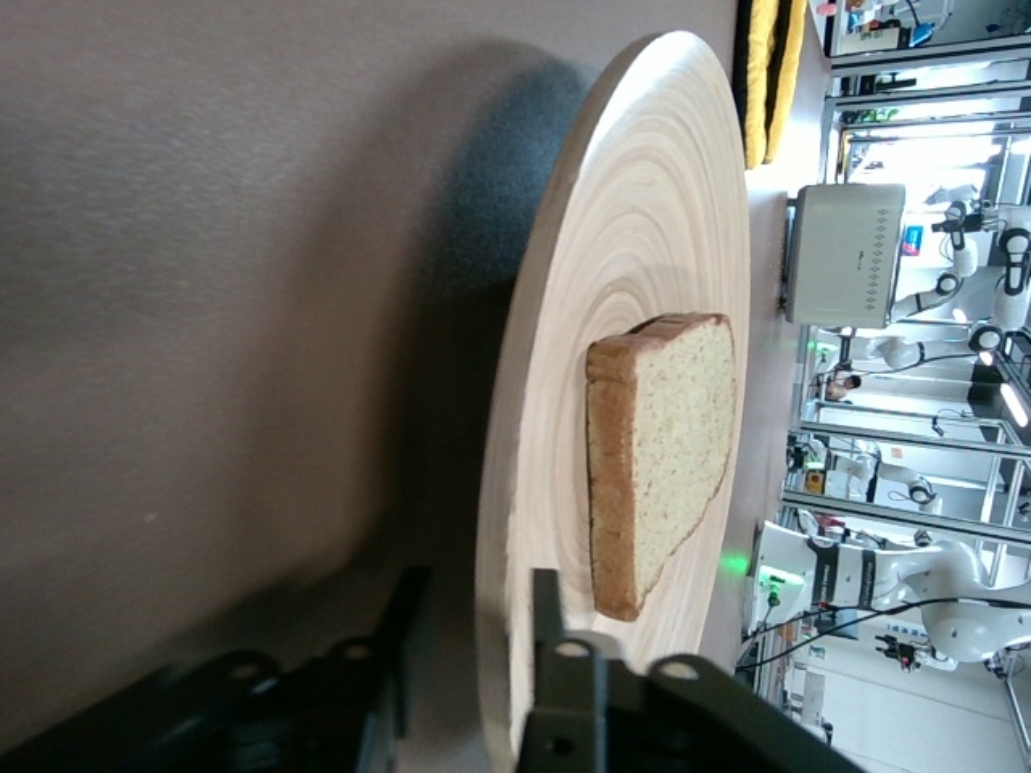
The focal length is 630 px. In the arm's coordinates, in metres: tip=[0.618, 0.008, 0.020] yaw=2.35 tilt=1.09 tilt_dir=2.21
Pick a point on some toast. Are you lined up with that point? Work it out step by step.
Toast: pixel (659, 453)
Where the gripper would land if lowered vertically: (412, 608)
Error right in the picture ≈ 0.130 m
Error up in the picture ≈ 0.014 m
Picture right, in the arm's axes = (cos(yaw), sin(yaw)) = (cos(2.35), sin(2.35)) = (-0.703, 0.711)
Picture up, in the arm's axes = (-sin(yaw), cos(yaw)) = (-0.711, -0.703)
Move = error right × picture right + error up × picture up = 0.130 × (-0.703, 0.711) + 0.014 × (-0.711, -0.703) = (-0.101, 0.083) m
Goal = tip + move = (0.618, 0.008) + (-0.101, 0.083) = (0.517, 0.091) m
Length of the move = √((-0.101)² + 0.083²) = 0.131 m
Lined up (within 0.02 m)? 0.131 ≥ 0.02, so no
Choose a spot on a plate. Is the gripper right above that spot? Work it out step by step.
Plate: pixel (646, 177)
Where the gripper would land if lowered vertically: (412, 608)
Error right in the picture ≈ 0.123 m
Error up in the picture ≈ 0.126 m
Picture right, in the arm's axes = (cos(yaw), sin(yaw)) = (cos(2.35), sin(2.35)) = (-0.703, 0.711)
Picture up, in the arm's axes = (-sin(yaw), cos(yaw)) = (-0.711, -0.703)
Move = error right × picture right + error up × picture up = 0.123 × (-0.703, 0.711) + 0.126 × (-0.711, -0.703) = (-0.176, -0.001) m
Goal = tip + move = (0.618, 0.008) + (-0.176, -0.001) = (0.442, 0.007) m
Length of the move = √((-0.176)² + (-0.001)²) = 0.176 m
Lined up (within 0.02 m)? 0.176 ≥ 0.02, so no
